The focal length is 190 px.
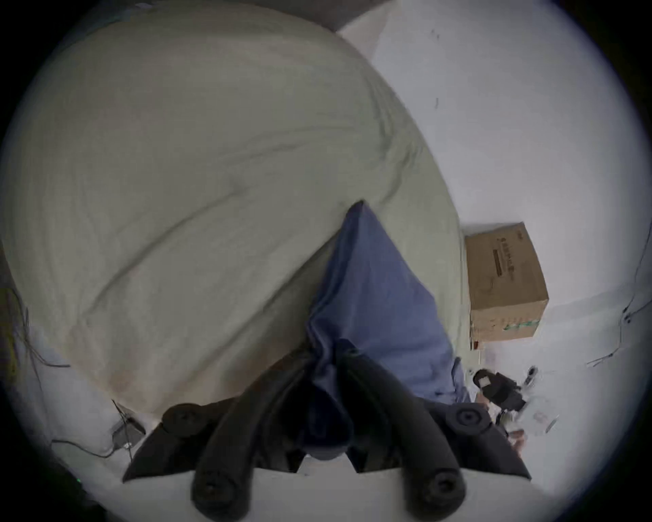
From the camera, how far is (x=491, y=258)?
0.95m

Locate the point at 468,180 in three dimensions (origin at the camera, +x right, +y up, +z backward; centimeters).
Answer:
(82.1, 47.0, -85.5)

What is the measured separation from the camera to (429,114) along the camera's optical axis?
0.69m

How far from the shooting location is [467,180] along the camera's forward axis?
85.7 centimetres

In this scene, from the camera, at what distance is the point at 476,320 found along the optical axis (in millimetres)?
851

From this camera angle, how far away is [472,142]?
689 mm

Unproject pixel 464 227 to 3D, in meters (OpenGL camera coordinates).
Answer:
(0.948, 0.238, -1.091)

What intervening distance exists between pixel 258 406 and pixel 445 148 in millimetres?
1184

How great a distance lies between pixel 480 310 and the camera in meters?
0.81

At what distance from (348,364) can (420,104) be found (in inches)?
43.63

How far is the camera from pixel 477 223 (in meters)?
1.02

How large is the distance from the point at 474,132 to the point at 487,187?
34.5cm

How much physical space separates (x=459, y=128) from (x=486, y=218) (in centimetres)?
61.5

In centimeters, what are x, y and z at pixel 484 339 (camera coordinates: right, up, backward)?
(105.5, -51.6, -93.4)

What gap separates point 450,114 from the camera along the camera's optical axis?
2.089 ft

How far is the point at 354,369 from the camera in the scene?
72 mm

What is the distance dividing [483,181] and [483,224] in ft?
1.05

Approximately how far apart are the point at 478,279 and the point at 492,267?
13.2 centimetres
